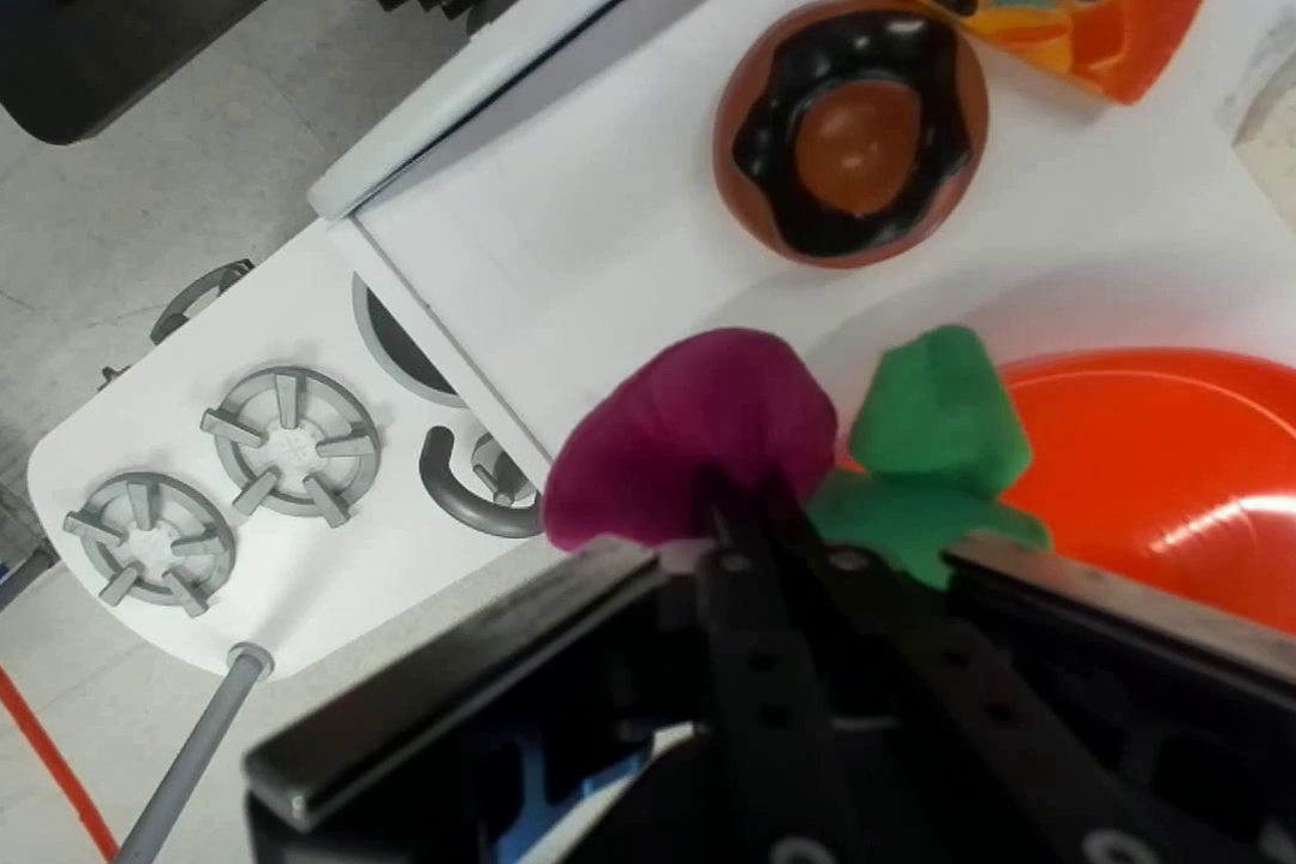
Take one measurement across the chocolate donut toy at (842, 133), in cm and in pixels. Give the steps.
Actual size ~ 6.0 cm
Edges: (714, 133), (986, 133)
Size in pixels = 986 - 714 = 272 px
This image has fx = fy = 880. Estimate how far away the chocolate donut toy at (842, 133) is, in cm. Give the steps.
Depth = focal length * actual size / size in pixels = 880 * 6.0 / 272 = 19.4 cm
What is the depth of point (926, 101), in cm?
19.1
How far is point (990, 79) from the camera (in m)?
0.207
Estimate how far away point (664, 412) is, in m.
0.166
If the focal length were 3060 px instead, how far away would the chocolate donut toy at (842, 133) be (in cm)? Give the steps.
Depth = focal length * actual size / size in pixels = 3060 * 6.0 / 272 = 67.5 cm
